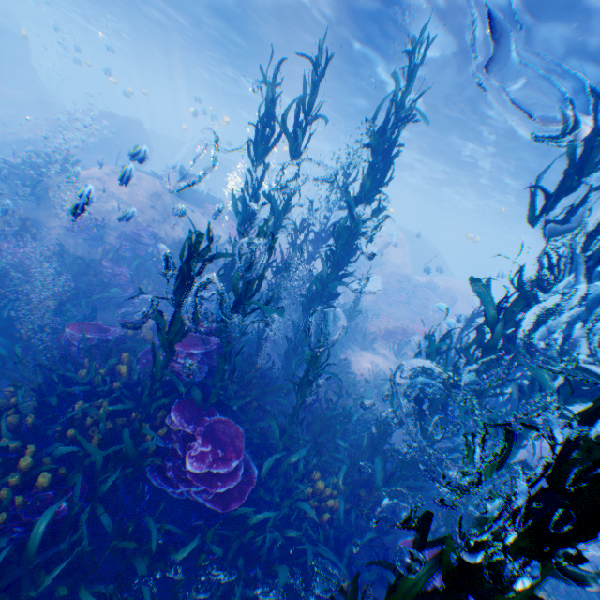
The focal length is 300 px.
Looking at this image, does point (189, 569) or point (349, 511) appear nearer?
point (189, 569)

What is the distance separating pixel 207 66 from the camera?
1083 inches

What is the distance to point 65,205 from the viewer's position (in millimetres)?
11883

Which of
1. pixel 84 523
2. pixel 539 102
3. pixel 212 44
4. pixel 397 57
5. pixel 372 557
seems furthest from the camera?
pixel 212 44

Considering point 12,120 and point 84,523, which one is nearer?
point 84,523

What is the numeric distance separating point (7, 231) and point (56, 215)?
1.75 metres

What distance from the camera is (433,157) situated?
26.4m

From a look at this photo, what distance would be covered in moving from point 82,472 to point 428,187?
45.2m

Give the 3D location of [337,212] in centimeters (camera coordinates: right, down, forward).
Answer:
(273, -630, 2155)

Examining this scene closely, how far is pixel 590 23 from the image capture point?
8289mm

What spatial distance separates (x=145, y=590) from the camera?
3408 mm

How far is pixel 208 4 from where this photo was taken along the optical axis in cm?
1611

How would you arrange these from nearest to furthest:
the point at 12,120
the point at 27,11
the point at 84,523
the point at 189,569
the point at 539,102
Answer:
the point at 84,523 < the point at 189,569 < the point at 539,102 < the point at 12,120 < the point at 27,11

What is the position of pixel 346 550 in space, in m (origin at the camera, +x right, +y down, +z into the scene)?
(0.81, 4.39, 5.25)

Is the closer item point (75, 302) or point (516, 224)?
point (75, 302)

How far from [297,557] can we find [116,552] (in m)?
2.83

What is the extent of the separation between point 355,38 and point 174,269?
43.2 feet

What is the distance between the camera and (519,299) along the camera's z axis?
15.1 feet

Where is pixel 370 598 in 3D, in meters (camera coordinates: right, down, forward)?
(1.14, 4.82, 4.84)

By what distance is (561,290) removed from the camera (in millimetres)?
4734

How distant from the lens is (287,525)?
17.4ft

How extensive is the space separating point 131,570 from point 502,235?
221 feet

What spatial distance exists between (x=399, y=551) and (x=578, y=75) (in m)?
15.3
